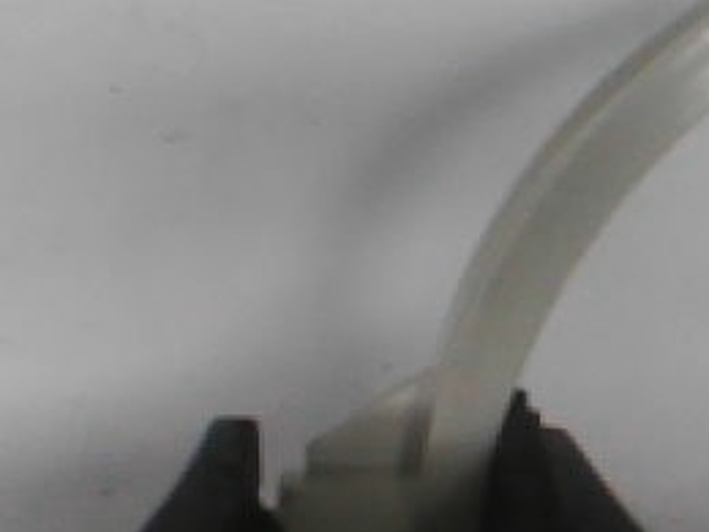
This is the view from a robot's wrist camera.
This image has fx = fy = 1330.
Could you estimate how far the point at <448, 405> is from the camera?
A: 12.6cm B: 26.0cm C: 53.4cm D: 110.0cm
A
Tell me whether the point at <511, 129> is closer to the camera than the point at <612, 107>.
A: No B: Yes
A
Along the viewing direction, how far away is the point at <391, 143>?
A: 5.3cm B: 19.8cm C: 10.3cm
B
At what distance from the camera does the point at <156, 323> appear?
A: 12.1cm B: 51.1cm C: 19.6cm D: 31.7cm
C
